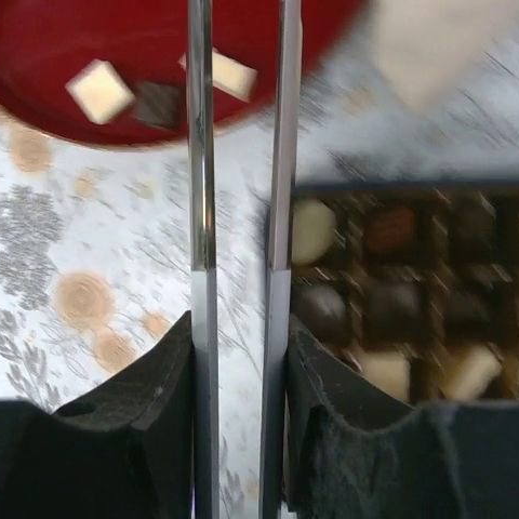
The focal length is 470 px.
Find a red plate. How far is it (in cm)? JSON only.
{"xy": [39, 40], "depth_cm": 28.9}
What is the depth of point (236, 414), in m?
0.319
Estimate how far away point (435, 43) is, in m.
0.233
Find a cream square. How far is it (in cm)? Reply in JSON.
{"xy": [103, 96], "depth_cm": 27.3}
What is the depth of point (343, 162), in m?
0.280
